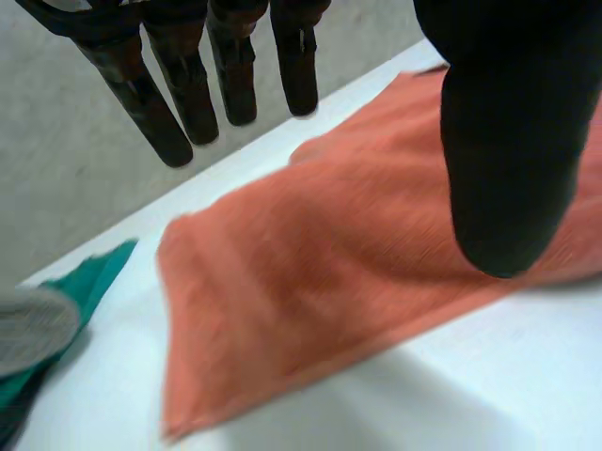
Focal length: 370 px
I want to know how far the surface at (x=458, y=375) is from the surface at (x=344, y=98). As the crow flies, the surface at (x=458, y=375) to the surface at (x=344, y=98) is 63.0 cm.
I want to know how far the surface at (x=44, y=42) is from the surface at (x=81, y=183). As the crow flies, the surface at (x=44, y=42) to the surface at (x=81, y=183) is 20.5 cm.
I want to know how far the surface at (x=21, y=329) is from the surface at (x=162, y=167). As the crow flies, the surface at (x=21, y=329) to the surface at (x=162, y=167) is 41.4 cm.
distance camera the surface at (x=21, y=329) The surface at (x=21, y=329) lies at roughly 27.5 cm from the camera.
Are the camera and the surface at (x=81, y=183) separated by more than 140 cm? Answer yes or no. No
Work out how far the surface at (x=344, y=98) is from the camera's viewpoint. Seen from the camera, the surface at (x=344, y=98) lies at a depth of 69.9 cm.
